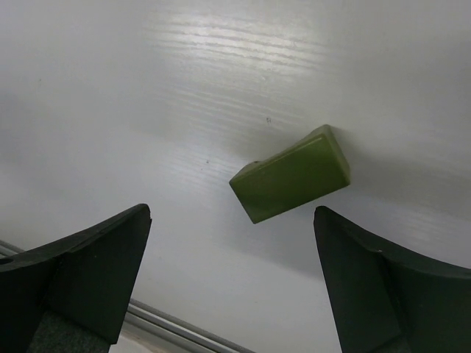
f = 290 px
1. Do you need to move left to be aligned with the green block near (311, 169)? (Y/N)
N
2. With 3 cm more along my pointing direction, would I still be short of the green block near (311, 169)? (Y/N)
N
